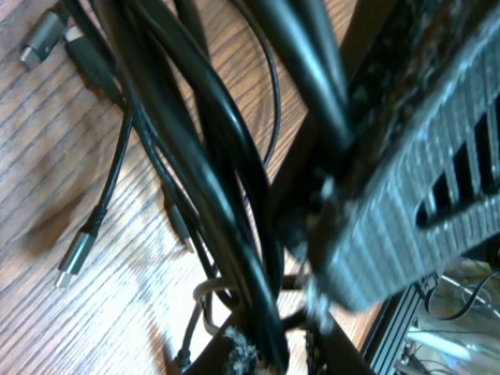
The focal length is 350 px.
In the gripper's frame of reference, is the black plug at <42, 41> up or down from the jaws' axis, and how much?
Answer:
Up by 6.5cm
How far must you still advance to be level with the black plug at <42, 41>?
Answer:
11.1cm
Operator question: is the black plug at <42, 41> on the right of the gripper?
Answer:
No
